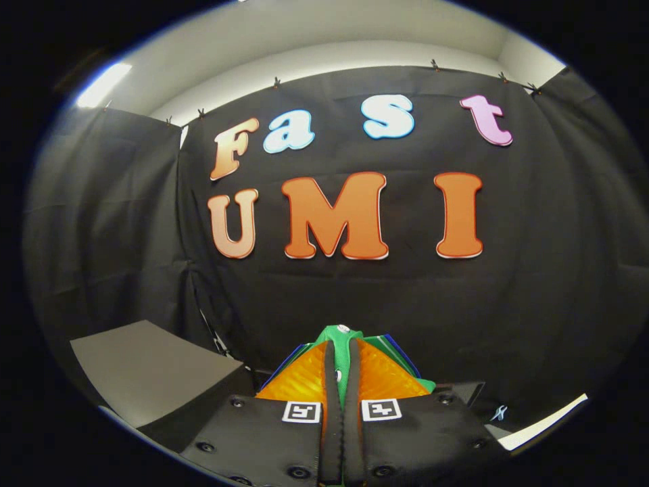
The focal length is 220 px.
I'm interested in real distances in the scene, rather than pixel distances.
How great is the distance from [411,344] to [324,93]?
4.159 feet

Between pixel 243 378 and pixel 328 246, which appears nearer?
pixel 243 378

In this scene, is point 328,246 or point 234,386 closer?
point 234,386

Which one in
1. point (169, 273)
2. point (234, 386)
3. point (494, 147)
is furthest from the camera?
point (169, 273)

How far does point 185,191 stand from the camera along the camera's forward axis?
107.1cm

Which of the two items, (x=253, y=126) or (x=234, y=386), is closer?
(x=234, y=386)

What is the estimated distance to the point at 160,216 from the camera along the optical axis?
3.159 ft

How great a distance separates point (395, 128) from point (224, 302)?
1.226 m

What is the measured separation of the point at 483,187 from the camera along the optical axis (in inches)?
23.07

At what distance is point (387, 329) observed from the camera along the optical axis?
70.8 centimetres

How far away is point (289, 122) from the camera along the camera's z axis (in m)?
0.842

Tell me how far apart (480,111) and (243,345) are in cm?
174.0

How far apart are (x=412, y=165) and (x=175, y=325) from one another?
141.6cm

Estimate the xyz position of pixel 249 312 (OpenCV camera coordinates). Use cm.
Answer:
(-35.7, 36.8, 95.6)

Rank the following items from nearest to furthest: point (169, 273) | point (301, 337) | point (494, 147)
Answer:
point (494, 147) → point (301, 337) → point (169, 273)

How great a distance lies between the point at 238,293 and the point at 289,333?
31.5cm

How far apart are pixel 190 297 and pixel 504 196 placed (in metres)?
1.553

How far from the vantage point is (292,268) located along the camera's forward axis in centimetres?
82.9

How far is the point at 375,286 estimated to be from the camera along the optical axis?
0.716m

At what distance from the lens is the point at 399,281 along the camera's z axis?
0.688 meters

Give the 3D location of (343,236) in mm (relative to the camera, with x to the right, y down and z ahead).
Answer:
(62, -28, 748)

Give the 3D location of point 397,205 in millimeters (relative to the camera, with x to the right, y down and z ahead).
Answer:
(236, -142, 685)

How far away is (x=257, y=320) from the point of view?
942 millimetres
